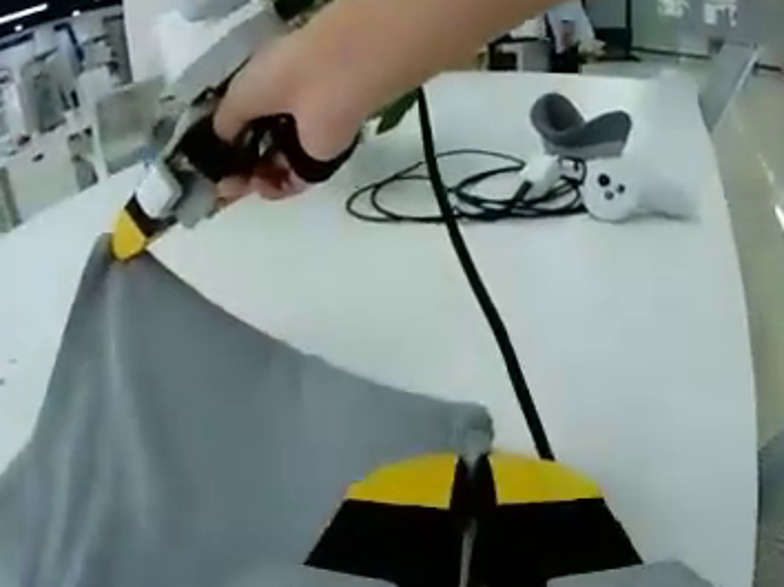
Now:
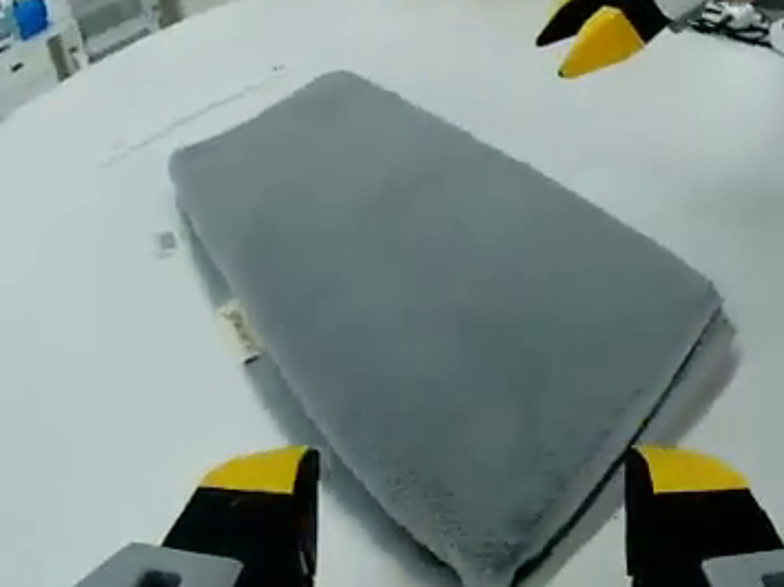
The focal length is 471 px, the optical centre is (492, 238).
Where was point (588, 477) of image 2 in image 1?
out of view
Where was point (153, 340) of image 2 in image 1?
out of view
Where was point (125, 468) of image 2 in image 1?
out of view
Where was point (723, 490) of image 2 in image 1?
on the gripper
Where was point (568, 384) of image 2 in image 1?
out of view
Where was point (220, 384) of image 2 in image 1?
out of view
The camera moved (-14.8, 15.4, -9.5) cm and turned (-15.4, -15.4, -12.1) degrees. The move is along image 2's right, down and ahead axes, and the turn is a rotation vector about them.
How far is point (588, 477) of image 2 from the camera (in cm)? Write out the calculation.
In image 1: out of view, so can't triangulate
Depth ≈ 14.7 cm
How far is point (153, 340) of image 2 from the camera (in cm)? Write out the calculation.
In image 1: out of view, so can't triangulate
Depth ≈ 20.6 cm
